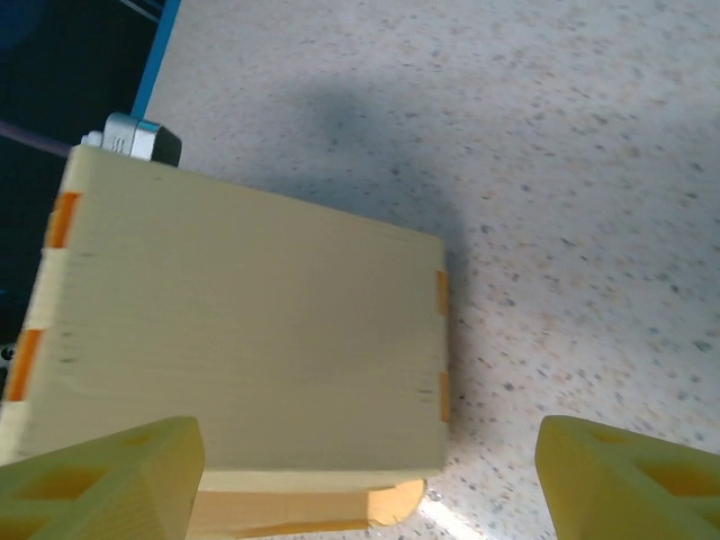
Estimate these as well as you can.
What distance is the point at <565, 219> from the camera at? (Unit: centimeters) 18.9
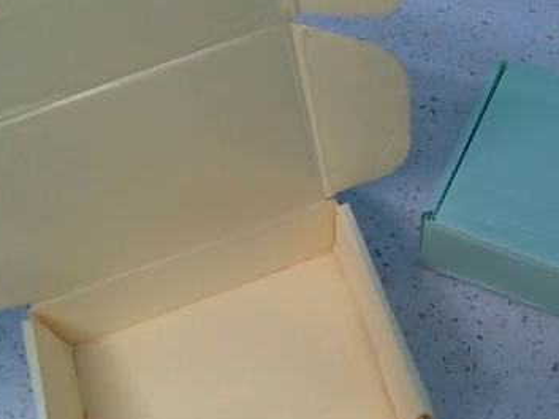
What distance is the point at <113, 149> from the camera at? (Unit: centimeters) 21.3
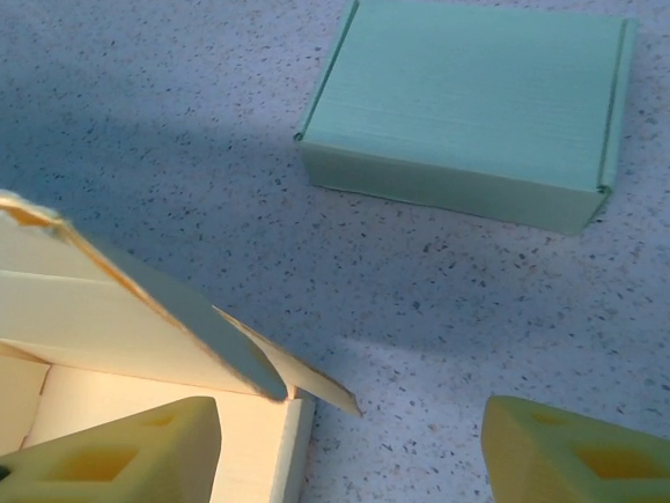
What distance is the point at <425, 243> from the camera at? (Unit: centimeters) 24.0
